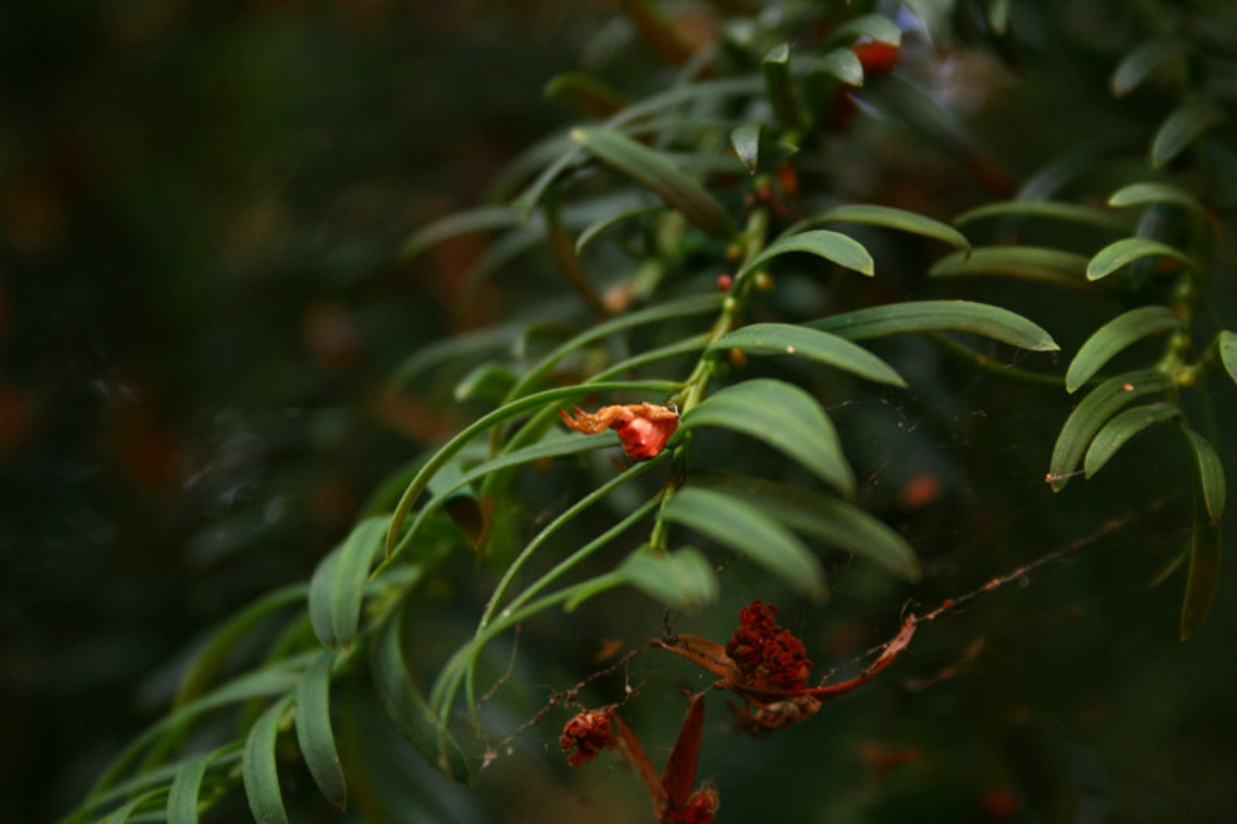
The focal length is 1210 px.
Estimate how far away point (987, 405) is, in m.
0.146
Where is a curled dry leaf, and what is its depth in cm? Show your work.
Position in the image: (630, 425)
Edges: (558, 415), (673, 432)
Span in the image = √((673 - 558)² + (432 - 415)²) = 116 px
Real span ≈ 1.1 cm
Depth = focal length × real span / span in the image = 1210 × 1.1 / 116 = 11.5 cm
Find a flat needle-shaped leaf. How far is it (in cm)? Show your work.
Position in the image: (809, 350)
Edges: (722, 336), (905, 382)
Span in the image = √((905 - 722)² + (382 - 336)²) = 189 px
Real span ≈ 1.8 cm
Depth = focal length × real span / span in the image = 1210 × 1.8 / 189 = 11.5 cm
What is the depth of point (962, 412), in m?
0.148
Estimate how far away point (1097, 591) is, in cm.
16.7
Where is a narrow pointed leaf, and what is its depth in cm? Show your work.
Position in the image: (939, 322)
Edges: (812, 322), (1053, 340)
Span in the image = √((1053 - 812)² + (340 - 322)²) = 242 px
Real span ≈ 2.5 cm
Depth = focal length × real span / span in the image = 1210 × 2.5 / 242 = 12.5 cm
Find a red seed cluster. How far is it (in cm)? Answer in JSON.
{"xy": [769, 650], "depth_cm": 11.8}
